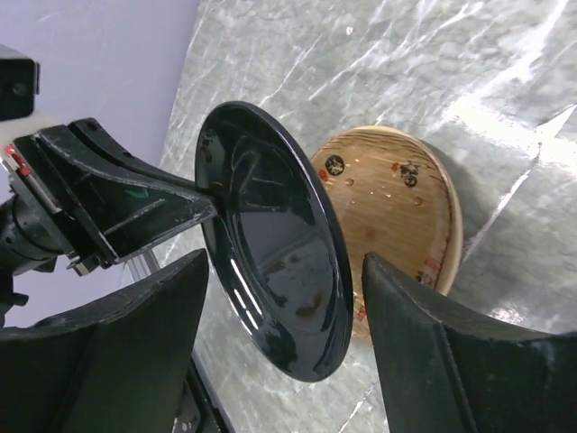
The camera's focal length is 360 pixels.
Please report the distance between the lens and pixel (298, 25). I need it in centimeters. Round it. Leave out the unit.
34
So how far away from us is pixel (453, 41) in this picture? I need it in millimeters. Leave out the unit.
226
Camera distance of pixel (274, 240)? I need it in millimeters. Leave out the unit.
206
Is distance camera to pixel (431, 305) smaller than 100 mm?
yes
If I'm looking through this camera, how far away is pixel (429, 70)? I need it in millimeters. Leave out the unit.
238
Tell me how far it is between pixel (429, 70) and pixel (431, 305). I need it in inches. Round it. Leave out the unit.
8
